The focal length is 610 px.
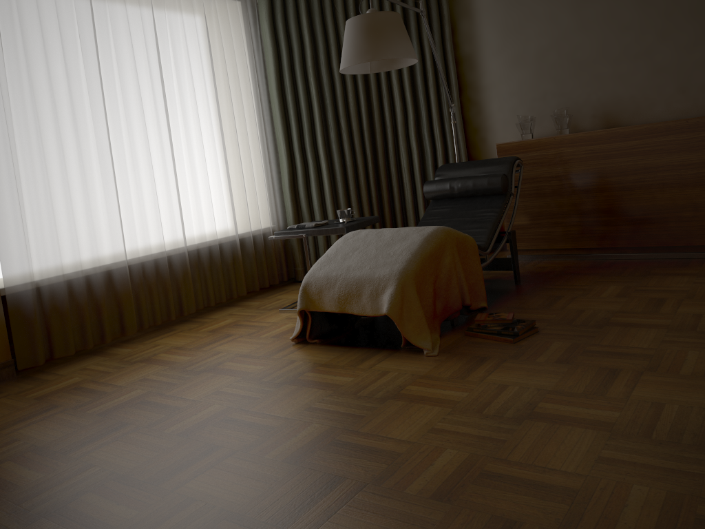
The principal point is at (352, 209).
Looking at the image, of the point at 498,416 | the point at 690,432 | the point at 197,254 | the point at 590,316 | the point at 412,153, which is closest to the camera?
the point at 690,432

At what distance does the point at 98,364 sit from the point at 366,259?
1.56 metres

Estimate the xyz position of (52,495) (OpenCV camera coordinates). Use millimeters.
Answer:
(-915, 872, 1856)

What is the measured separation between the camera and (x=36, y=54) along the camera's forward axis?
3334 millimetres

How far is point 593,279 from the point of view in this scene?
12.1ft

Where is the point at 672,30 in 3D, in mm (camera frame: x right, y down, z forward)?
(2209, -1234, 4191)

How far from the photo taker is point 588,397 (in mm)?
2058

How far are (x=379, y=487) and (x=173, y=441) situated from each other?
2.78ft

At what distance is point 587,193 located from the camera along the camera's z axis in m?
4.24

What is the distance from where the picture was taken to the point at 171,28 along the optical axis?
4.05 meters

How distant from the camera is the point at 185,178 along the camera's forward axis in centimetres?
408

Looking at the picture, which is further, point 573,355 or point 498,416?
point 573,355

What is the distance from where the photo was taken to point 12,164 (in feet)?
10.3

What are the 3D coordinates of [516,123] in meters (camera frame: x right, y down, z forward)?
(1.23, -0.65, 4.57)

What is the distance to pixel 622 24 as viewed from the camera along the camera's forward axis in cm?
437

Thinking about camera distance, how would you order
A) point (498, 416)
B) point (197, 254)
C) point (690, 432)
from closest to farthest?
point (690, 432) < point (498, 416) < point (197, 254)

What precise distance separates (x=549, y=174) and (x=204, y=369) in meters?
2.77

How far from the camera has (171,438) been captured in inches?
85.3

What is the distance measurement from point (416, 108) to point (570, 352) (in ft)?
9.39

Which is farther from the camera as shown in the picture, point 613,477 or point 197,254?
point 197,254

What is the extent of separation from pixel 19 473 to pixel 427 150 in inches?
143

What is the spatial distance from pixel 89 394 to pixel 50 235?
987 mm

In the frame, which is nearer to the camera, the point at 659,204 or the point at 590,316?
the point at 590,316
